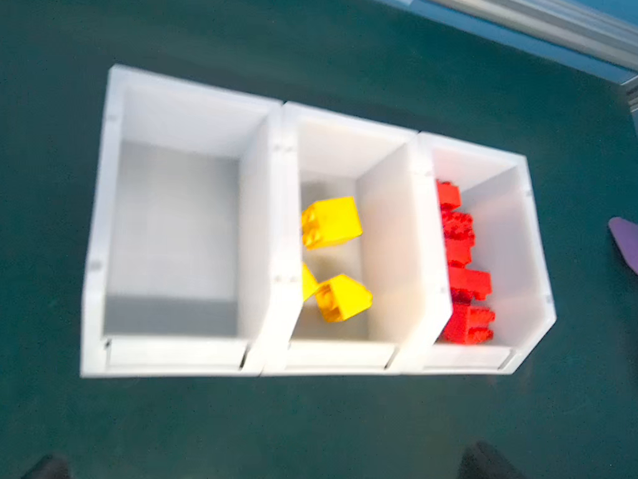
- How far left or right of the fingertips is the small yellow lego at x=343, y=297, in metres? Leave out the unit. Positive means right.
= 0.073
- Report the distance the small yellow lego at x=343, y=297 lies ahead of the fingertips along the gripper's heading. Give it in metres. Leave out the unit.
= 0.215
